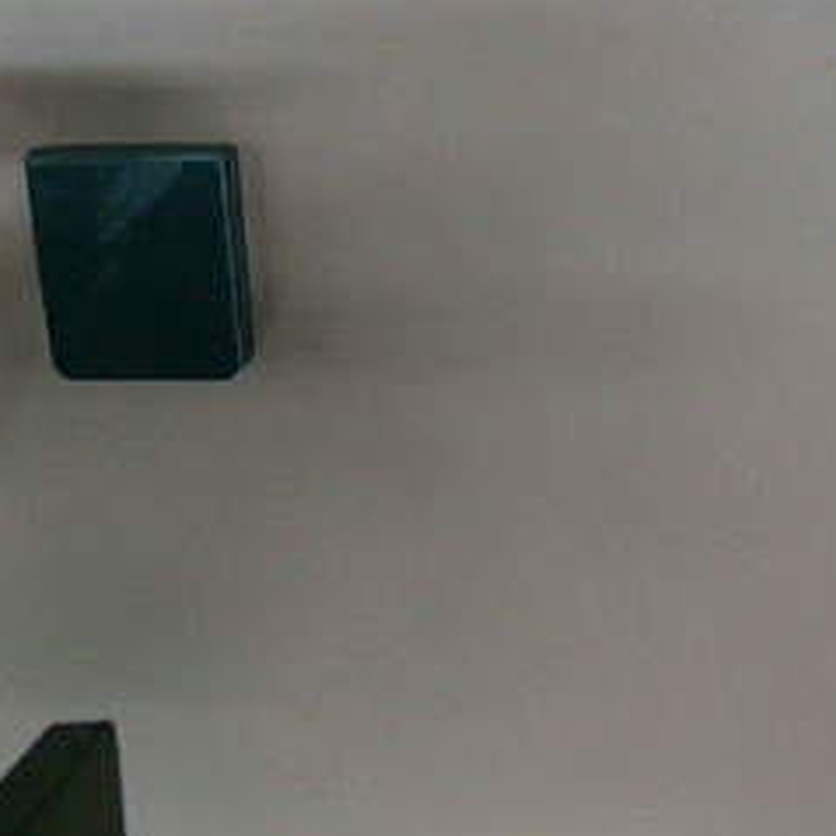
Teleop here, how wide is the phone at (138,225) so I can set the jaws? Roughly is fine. 74 millimeters
